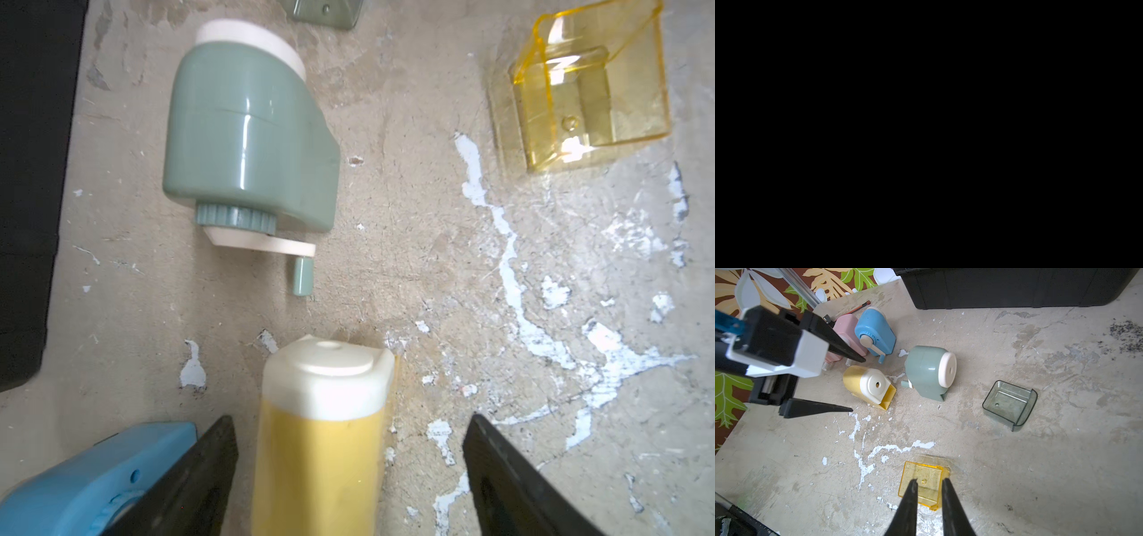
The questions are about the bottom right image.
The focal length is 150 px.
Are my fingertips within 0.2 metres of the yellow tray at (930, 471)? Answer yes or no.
Yes
